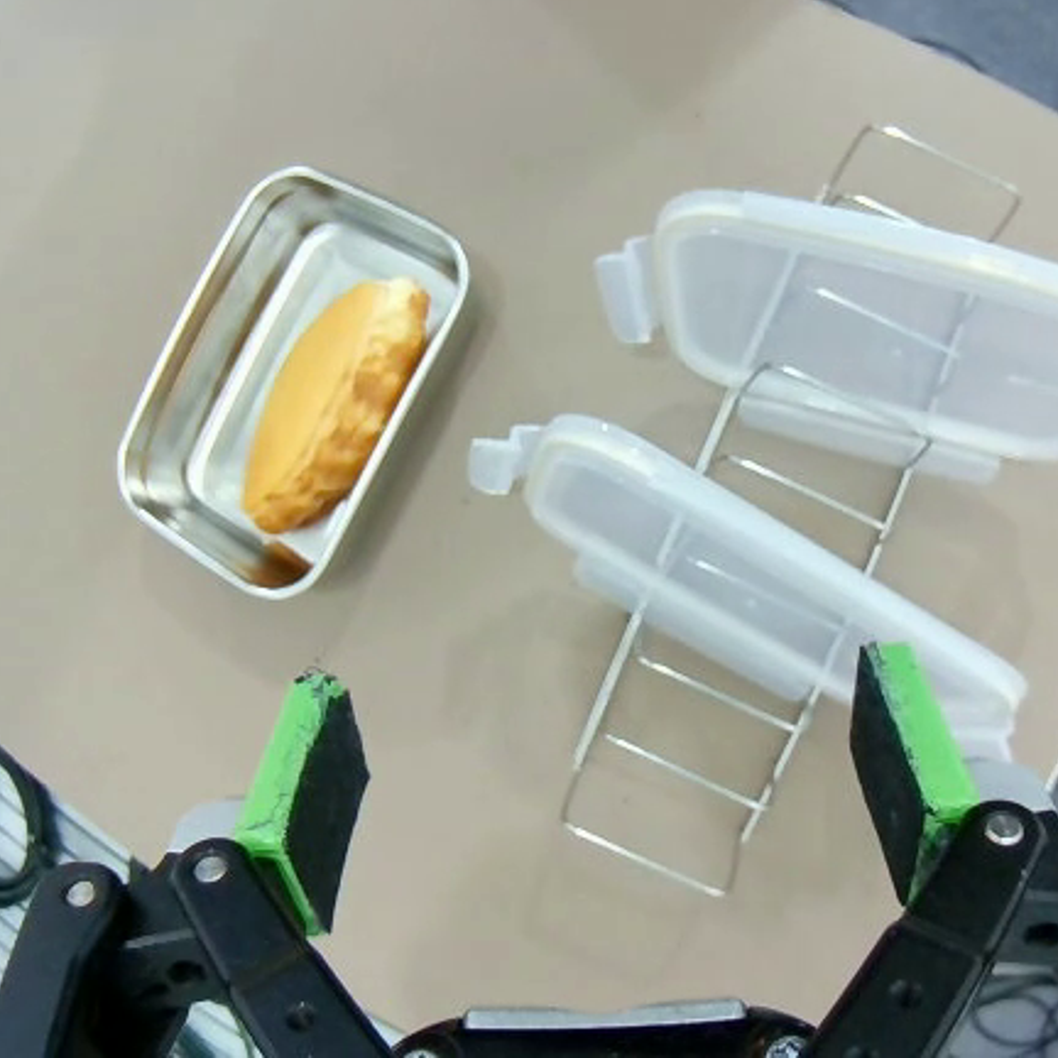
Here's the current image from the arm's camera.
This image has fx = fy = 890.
What is the real-world size of the smooth bun at (339,397) at its longest? No need to be exact. Reply in plain English.
About 139 mm, I think.

distance camera the smooth bun at (339,397)
No need to be exact. Reply in plain English.
The depth is 398 mm.

